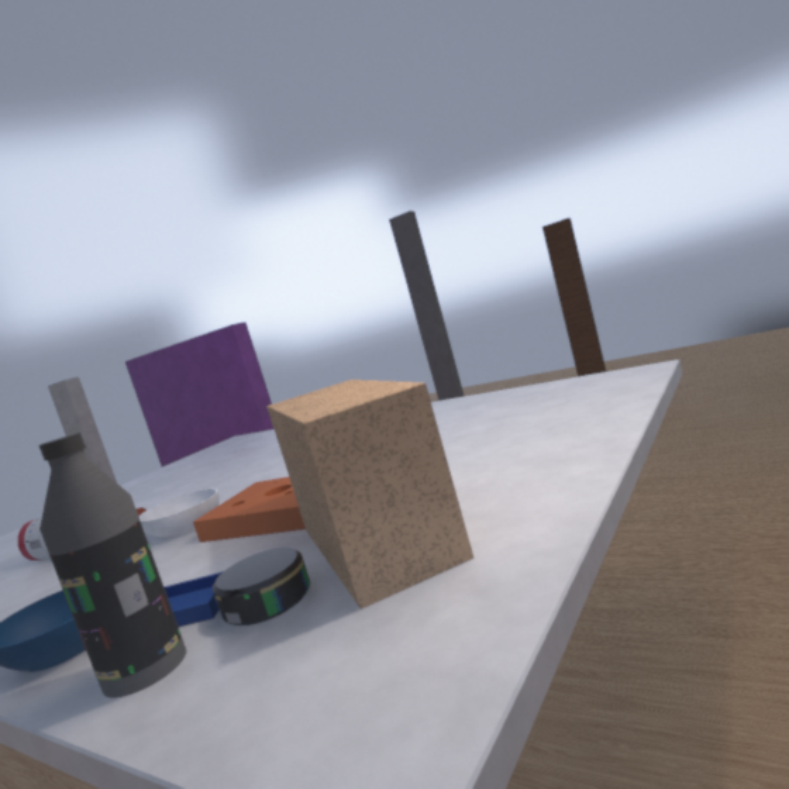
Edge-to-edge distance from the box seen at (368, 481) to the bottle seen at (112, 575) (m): 0.142
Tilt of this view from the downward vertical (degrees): 82
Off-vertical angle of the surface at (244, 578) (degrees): 90
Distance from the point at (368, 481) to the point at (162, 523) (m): 0.472
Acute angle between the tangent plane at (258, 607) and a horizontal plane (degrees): 90
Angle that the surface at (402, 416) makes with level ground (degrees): 90
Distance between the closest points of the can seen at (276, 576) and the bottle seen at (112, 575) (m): 0.036
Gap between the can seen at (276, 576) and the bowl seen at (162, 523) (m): 0.287
